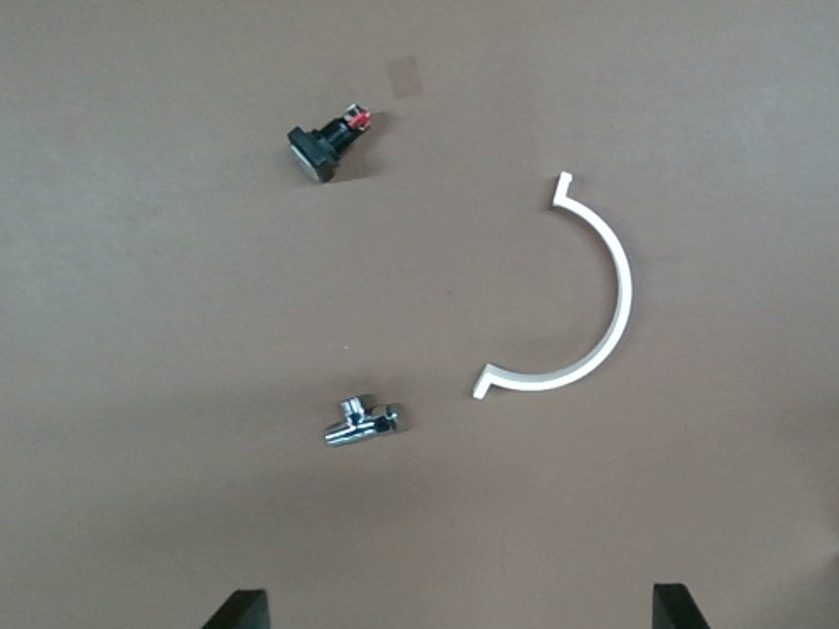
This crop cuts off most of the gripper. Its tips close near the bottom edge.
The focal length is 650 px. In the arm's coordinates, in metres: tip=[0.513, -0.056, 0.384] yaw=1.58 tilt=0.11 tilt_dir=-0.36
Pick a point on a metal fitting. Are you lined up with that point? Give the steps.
Metal fitting: pixel (359, 425)
Where the gripper would land: (510, 344)
Gap right in the image ≈ -0.127 m
Gap up in the image ≈ -0.063 m
Image right, in the arm's axes = (cos(yaw), sin(yaw)) = (cos(1.58), sin(1.58)) = (-0.009, 1.000)
Image up, in the arm's axes = (-sin(yaw), cos(yaw)) = (-1.000, -0.009)
Move = gap right · image right + gap up · image up = -0.127 · (-0.009, 1.000) + (-0.063) · (-1.000, -0.009) = (0.064, -0.126) m
New position = tip + move = (0.513, -0.056) + (0.064, -0.126) = (0.577, -0.182) m
Distance to move = √(0.064² + (-0.126)²) = 0.141 m
Lined up (within 0.02 m)? 0.141 ≥ 0.02, so no
